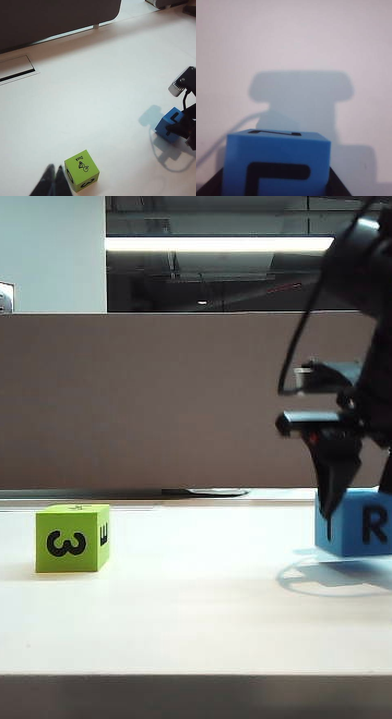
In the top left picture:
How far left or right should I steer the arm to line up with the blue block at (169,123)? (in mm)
I'd say 219 mm to the right.

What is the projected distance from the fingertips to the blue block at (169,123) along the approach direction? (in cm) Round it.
I'd say 27 cm.

